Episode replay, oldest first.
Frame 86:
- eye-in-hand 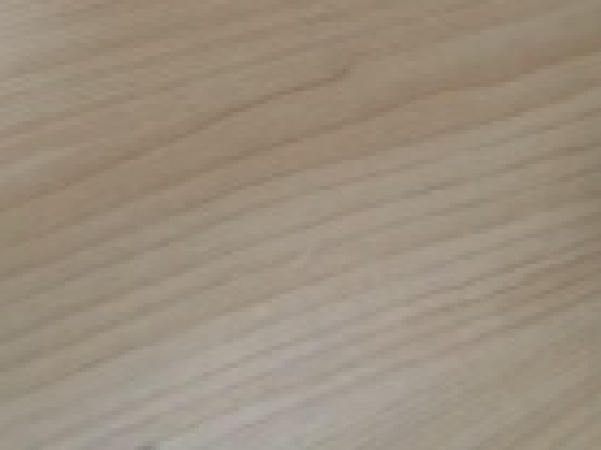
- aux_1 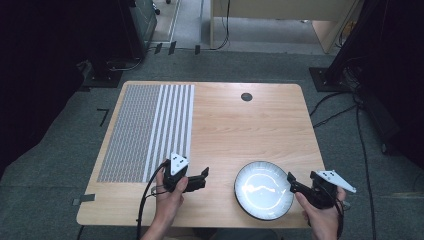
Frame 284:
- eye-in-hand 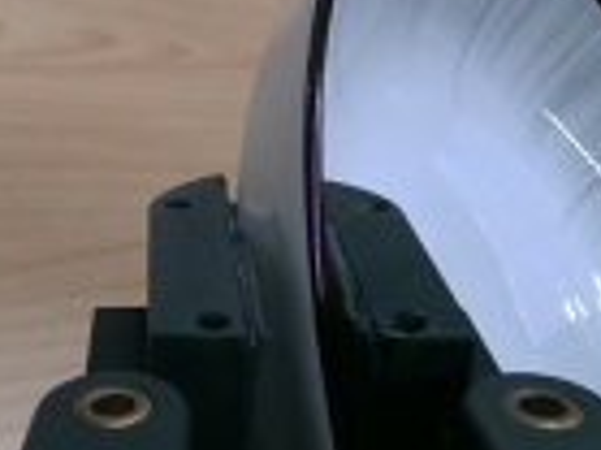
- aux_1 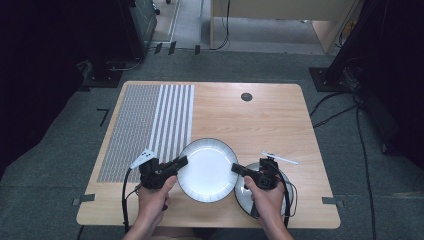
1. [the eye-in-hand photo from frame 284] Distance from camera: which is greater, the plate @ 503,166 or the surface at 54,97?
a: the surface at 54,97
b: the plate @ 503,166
a
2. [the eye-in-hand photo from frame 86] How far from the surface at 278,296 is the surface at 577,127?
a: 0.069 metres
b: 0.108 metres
b
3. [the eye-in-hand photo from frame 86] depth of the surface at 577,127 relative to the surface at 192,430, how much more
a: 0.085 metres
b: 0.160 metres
a
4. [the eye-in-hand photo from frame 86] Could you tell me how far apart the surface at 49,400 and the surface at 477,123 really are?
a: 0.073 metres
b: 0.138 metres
b
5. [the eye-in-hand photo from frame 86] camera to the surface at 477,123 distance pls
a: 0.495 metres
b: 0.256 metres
b
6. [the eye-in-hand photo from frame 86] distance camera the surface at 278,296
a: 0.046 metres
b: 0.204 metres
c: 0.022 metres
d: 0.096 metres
b
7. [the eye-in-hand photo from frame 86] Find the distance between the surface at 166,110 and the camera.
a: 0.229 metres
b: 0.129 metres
a
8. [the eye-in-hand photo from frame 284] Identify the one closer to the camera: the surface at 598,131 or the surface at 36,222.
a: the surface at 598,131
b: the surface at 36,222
a
